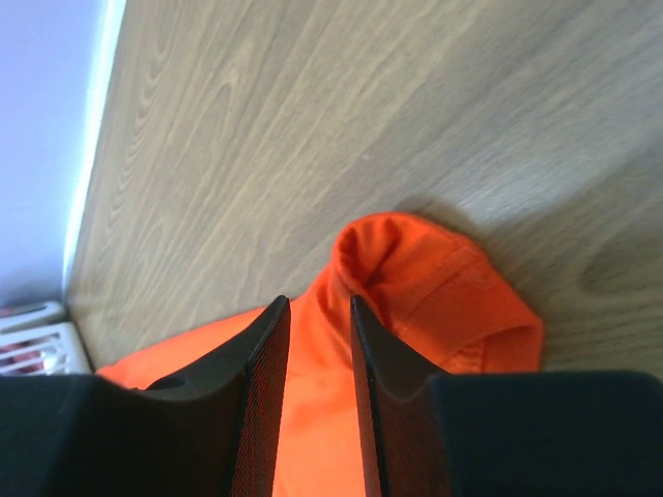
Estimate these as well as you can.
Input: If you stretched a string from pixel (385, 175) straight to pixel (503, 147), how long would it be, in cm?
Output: 4.5 cm
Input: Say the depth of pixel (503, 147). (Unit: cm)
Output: 11.8 cm
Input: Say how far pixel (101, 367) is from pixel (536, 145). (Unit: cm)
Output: 70.5 cm
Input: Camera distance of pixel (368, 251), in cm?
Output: 15.4 cm
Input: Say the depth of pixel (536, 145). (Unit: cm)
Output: 11.2 cm
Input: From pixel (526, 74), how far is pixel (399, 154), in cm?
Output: 4.8 cm
